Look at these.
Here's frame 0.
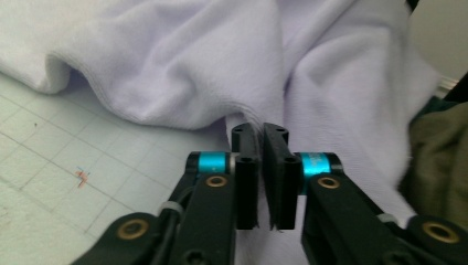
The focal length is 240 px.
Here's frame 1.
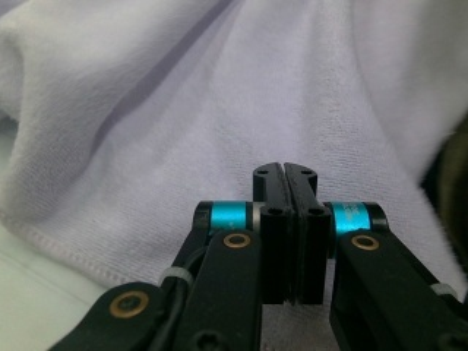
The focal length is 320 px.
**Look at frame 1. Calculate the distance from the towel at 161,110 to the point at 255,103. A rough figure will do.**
0.04 m.

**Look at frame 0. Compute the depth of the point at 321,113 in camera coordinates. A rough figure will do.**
0.14 m.

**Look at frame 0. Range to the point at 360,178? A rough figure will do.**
0.12 m.

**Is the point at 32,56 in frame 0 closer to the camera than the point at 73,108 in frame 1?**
No.

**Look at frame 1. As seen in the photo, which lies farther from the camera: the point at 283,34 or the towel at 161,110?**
The point at 283,34.

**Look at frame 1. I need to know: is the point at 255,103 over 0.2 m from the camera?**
No.

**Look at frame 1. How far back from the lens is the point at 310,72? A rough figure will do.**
0.16 m.

